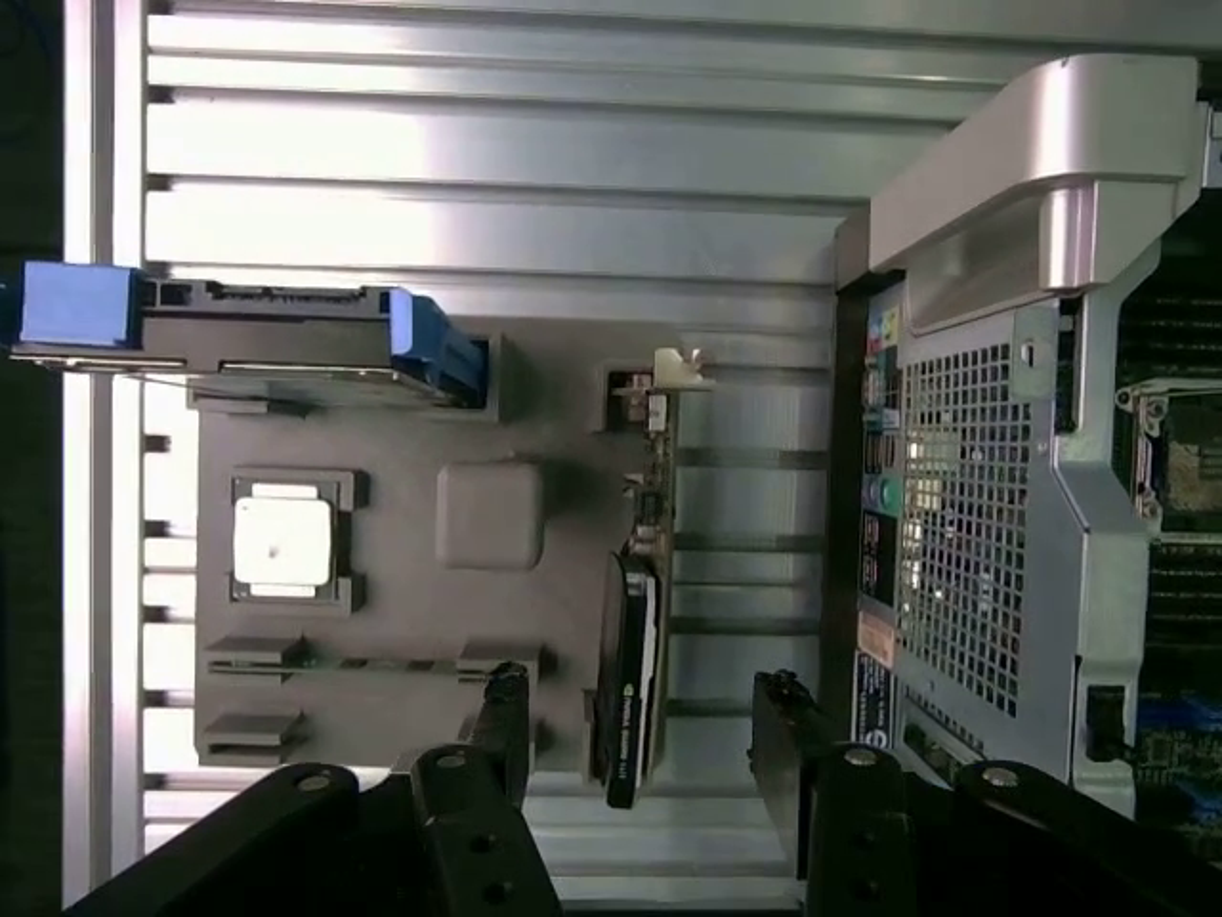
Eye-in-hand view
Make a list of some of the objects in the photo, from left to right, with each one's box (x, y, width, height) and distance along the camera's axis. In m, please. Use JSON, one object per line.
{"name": "grey foam tray", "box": [197, 319, 479, 451], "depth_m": 0.345}
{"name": "silver computer case", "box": [867, 55, 344, 759], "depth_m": 0.213}

